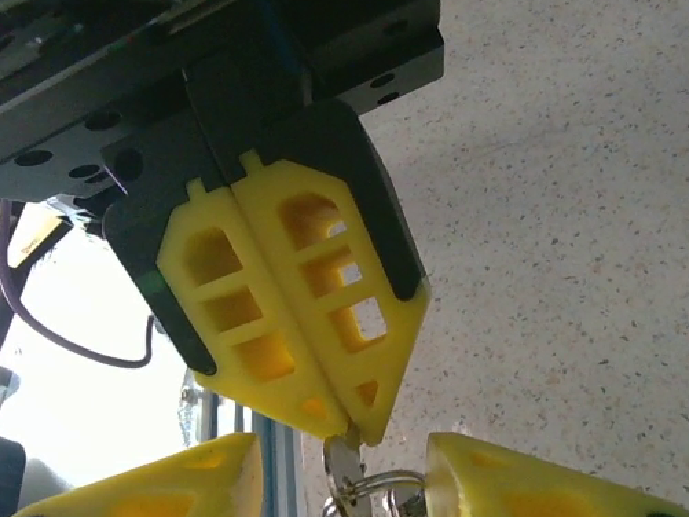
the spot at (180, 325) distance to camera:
4.1 in
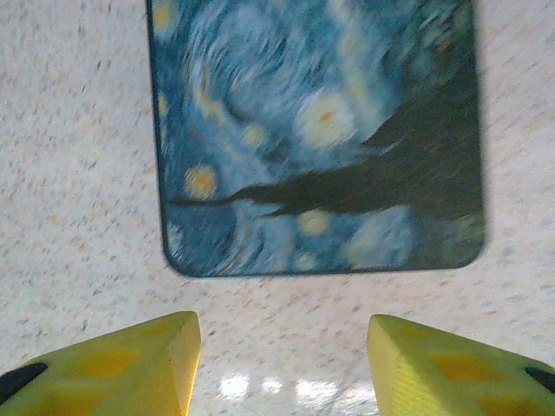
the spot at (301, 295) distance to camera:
8.2 in
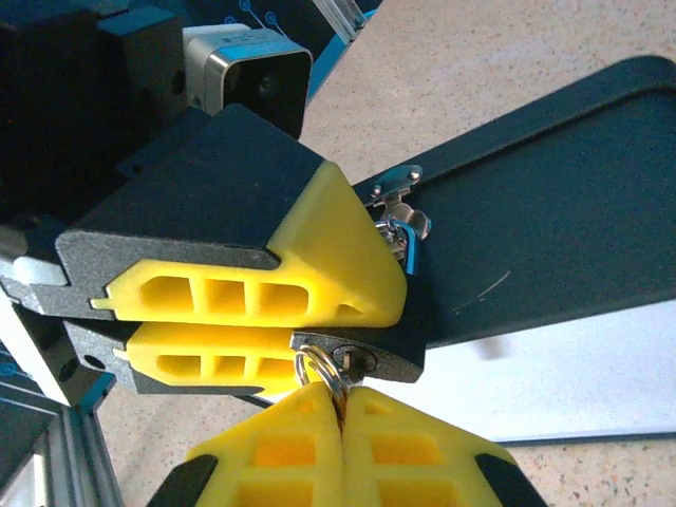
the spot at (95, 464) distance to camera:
17.1 in
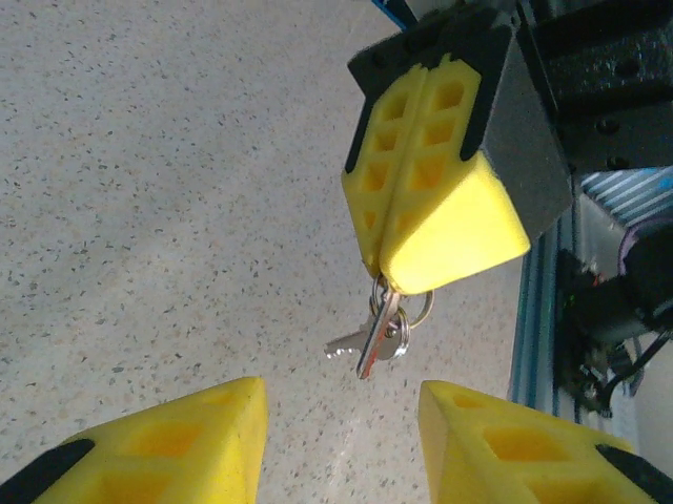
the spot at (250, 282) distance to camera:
10.4 in
